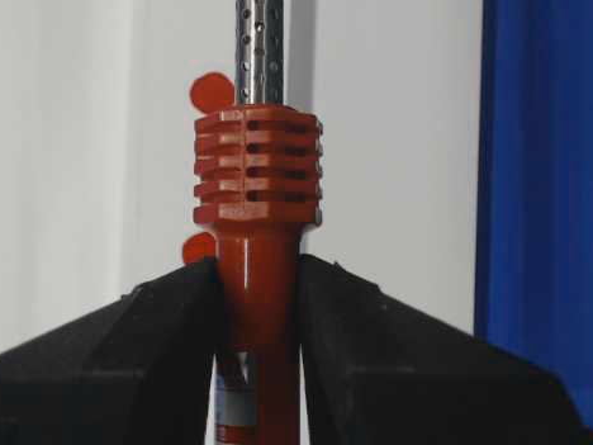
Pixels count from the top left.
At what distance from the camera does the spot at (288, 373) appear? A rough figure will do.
Approx. 15cm

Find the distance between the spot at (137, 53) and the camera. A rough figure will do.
Approx. 31cm

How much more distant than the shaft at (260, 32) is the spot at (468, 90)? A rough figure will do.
Approx. 19cm

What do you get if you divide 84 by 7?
It's 12

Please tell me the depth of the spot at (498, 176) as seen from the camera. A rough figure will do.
Approx. 35cm

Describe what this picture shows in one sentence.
Two black gripper fingers hold a red-handled tool with a ribbed collar and a perforated metal tube, in front of a pale surface with red dots and a blue area on the right.

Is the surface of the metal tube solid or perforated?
The metal tube is perforated with small holes.

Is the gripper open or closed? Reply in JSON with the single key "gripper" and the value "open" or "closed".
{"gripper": "closed"}

